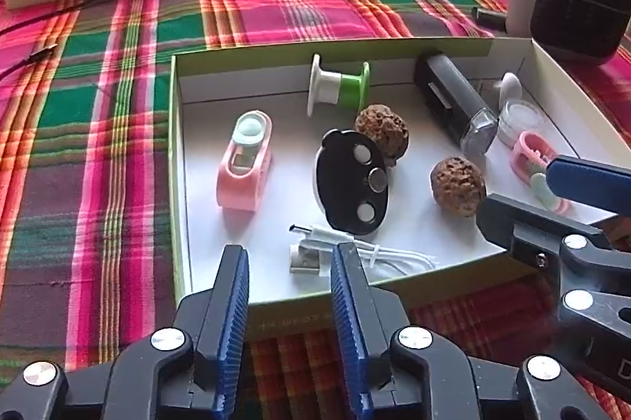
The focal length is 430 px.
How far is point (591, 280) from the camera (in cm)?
8.9
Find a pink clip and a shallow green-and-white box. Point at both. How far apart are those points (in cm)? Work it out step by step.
Pink clip: at (243, 172), depth ≈ 18.6 cm
Shallow green-and-white box: at (216, 85), depth ≈ 23.8 cm
Offset across the image ≈ 5.1 cm
Depth offset = 23.8 − 18.6 = 5.2 cm
Total distance = √(offset across the image² + depth offset²) = √(5.1² + 5.2²) = 7.3 cm
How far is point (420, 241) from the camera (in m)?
0.185
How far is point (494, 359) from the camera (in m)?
0.145
